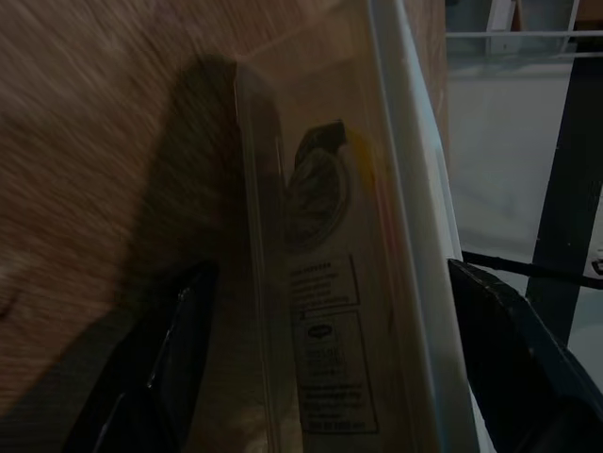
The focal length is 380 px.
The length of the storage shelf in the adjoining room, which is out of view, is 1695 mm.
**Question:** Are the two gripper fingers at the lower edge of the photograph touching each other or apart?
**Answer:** The two gripper fingers are apart.

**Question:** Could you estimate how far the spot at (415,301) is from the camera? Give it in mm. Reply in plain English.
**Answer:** Estimated at 81 millimetres.

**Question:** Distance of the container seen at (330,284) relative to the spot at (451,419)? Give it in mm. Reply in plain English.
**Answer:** roughly 39 millimetres

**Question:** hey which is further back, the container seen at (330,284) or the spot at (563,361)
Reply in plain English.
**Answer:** The container seen at (330,284) is farther.

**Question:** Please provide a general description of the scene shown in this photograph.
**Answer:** The photograph is a dim, close view of a pale box-like package with printed panels on its side, positioned between two dark gripper fingers. A brown surface with a wood-like grain lies behind it on the left. Pale and dark background items, including a thin light-coloured bar, are visible on the right.

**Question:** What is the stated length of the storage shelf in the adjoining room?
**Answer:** 1695 mm

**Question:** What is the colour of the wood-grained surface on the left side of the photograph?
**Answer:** Brown

